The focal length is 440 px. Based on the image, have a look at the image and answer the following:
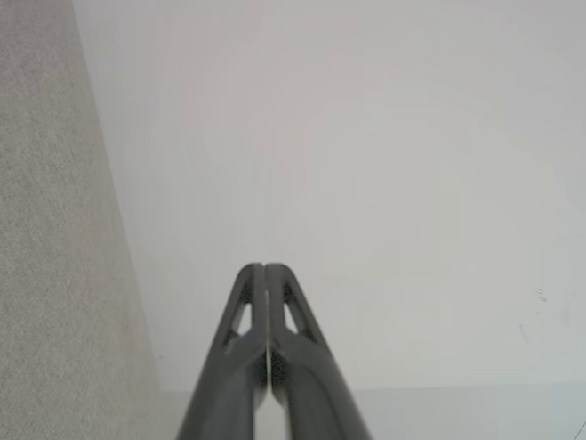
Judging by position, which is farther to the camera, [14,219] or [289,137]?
[289,137]

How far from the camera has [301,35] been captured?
1.655 ft

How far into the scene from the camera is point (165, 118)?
0.561m

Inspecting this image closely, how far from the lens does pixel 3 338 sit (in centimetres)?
22.4

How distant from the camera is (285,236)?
2.117 ft

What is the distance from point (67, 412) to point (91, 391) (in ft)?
0.127

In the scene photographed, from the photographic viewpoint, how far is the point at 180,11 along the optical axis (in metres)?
0.495

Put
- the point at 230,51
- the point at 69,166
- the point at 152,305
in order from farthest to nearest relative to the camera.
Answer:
the point at 152,305, the point at 230,51, the point at 69,166

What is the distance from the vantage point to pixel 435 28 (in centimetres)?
49.3

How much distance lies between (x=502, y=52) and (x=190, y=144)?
0.391 meters

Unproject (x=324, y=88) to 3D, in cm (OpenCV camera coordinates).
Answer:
(3.7, -16.1, 53.4)

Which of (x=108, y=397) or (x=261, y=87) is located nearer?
(x=108, y=397)

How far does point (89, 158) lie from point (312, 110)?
0.288 m

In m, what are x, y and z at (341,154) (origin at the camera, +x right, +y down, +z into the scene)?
(0.061, -0.086, 0.575)

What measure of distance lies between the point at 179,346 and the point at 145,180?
33.4 centimetres

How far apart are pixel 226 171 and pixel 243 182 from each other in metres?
0.027

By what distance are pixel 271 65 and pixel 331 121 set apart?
101mm

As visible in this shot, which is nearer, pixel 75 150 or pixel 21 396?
pixel 21 396

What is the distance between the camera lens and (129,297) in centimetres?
45.5

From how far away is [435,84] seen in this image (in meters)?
0.525

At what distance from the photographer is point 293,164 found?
58.4cm

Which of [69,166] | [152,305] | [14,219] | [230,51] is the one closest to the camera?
[14,219]

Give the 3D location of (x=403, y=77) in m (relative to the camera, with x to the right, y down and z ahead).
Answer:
(0.129, -0.170, 0.523)
